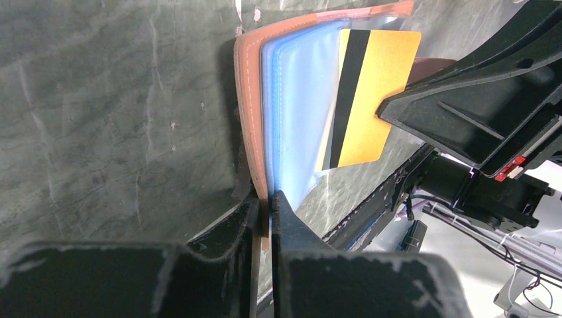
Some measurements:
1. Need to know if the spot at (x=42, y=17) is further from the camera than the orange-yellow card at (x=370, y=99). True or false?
false
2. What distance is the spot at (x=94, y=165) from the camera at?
about 3 inches
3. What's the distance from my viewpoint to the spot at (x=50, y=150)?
about 3 inches
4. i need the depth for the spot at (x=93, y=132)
about 3 inches
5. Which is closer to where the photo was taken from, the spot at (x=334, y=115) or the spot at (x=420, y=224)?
the spot at (x=334, y=115)
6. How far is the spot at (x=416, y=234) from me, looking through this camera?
about 27 inches
